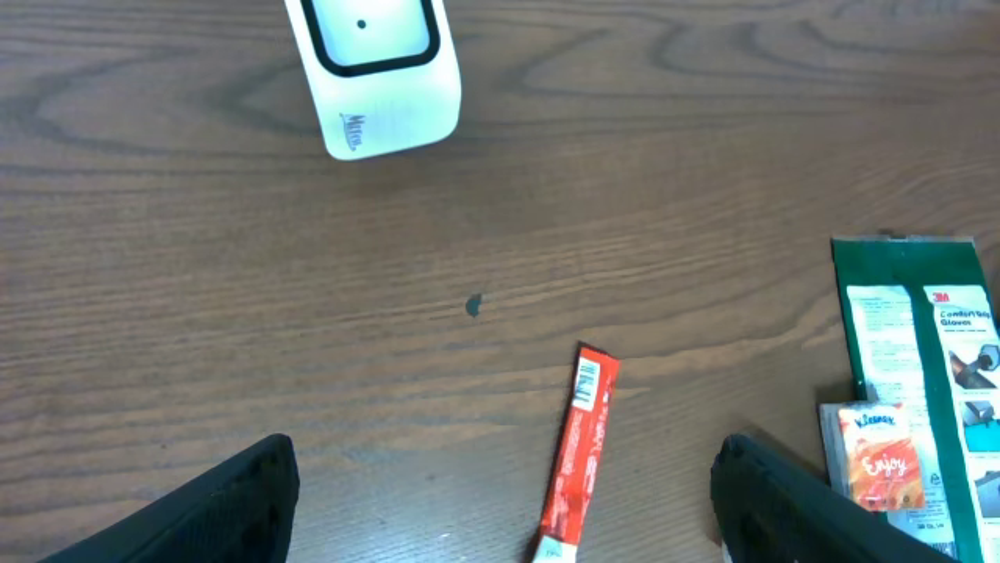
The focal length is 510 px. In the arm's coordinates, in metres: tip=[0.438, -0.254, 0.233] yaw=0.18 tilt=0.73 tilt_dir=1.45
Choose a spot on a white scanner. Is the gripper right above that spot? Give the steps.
White scanner: pixel (375, 71)
Spot straight below the gripper: (404, 422)
Gap right in the picture ≈ -0.031 m
Gap up in the picture ≈ 0.197 m
Picture right, in the arm's axes = (cos(yaw), sin(yaw)) = (cos(0.18), sin(0.18)) = (0.984, 0.179)
Picture up, in the arm's axes = (-sin(yaw), cos(yaw)) = (-0.179, 0.984)
Move = gap right × picture right + gap up × picture up = -0.031 × (0.984, 0.179) + 0.197 × (-0.179, 0.984) = (-0.066, 0.188) m
Target = tip + move = (0.438, -0.254) + (-0.066, 0.188) = (0.372, -0.066) m
Distance to move = √((-0.066)² + 0.188²) = 0.199 m
Lined up (within 0.02 m)? 0.199 ≥ 0.02, so no
